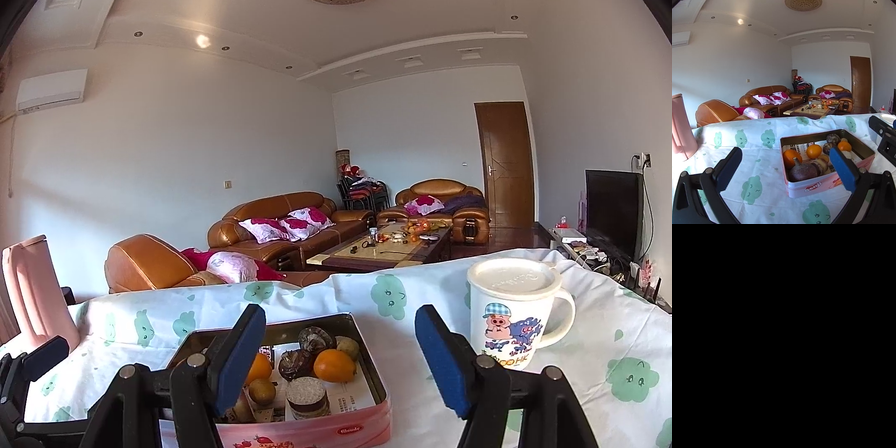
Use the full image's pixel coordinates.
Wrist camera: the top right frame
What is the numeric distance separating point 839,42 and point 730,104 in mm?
4680

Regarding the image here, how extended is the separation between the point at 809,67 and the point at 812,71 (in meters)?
0.233

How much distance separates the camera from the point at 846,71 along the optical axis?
11.561 ft

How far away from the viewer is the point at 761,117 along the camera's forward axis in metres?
1.398

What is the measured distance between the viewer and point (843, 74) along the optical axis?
11.885ft

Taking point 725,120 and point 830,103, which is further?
point 830,103

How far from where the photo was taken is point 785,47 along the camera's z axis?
4.048m

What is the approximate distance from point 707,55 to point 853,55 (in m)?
4.924

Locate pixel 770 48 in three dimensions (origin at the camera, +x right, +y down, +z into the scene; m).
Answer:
(-0.484, -2.375, 3.366)

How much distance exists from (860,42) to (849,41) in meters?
0.504

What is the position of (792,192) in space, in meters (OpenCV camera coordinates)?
(0.014, 0.129, 0.134)

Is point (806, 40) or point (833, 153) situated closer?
point (833, 153)

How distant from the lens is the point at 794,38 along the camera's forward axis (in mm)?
3496

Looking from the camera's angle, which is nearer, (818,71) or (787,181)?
(787,181)

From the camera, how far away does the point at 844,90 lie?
11.243 feet

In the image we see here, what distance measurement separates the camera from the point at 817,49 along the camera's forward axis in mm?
3867

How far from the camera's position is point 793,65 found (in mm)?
4625

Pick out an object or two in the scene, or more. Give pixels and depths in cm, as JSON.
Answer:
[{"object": "clouded tablecloth", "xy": [754, 155], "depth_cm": 26.8}]
